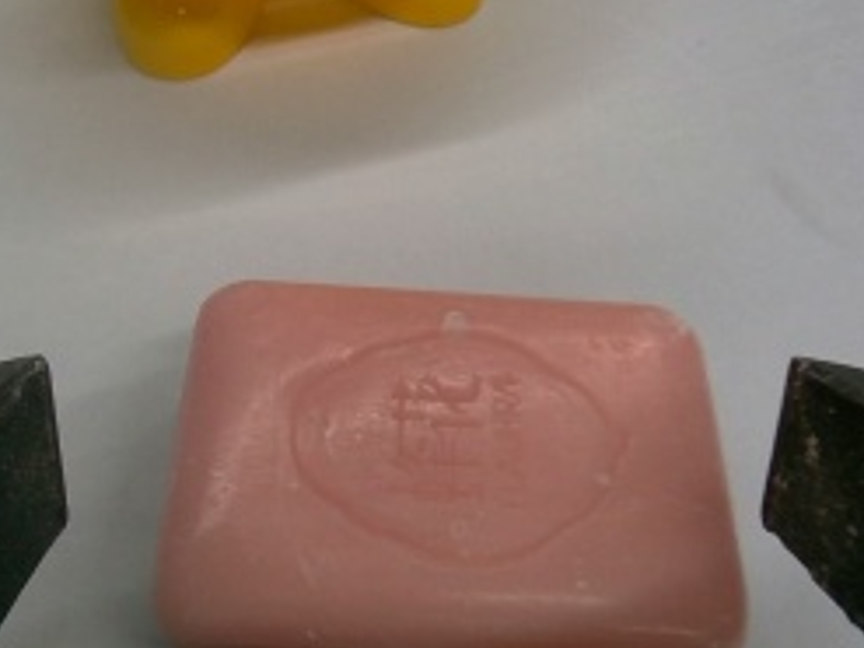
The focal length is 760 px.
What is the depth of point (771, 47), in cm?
18.1
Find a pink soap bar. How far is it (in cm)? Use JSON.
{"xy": [449, 509], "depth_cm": 9.6}
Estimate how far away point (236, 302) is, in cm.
11.2
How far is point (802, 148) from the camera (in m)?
0.166
